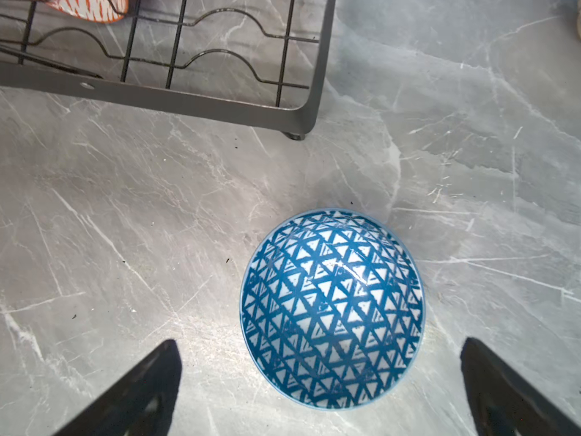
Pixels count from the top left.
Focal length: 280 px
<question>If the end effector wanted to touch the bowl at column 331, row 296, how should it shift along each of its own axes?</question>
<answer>Right by 0.3 in, down by 1.8 in, forward by 2.7 in</answer>
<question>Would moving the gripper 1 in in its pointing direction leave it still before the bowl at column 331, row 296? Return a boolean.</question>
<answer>True</answer>
